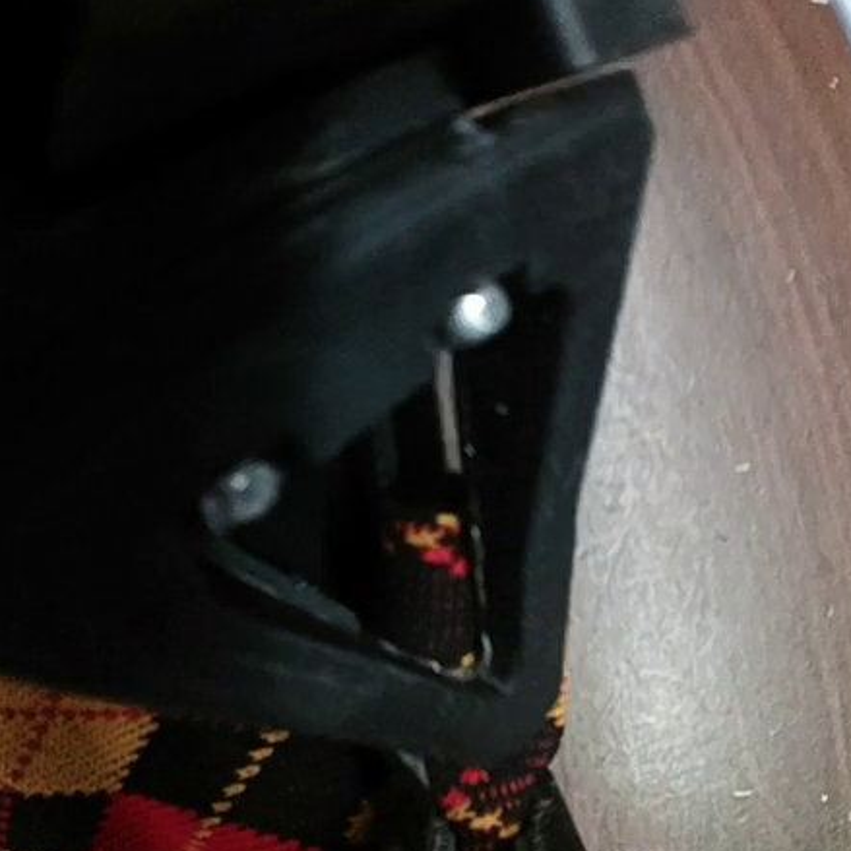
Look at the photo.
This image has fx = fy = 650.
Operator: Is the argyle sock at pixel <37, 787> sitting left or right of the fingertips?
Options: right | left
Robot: left
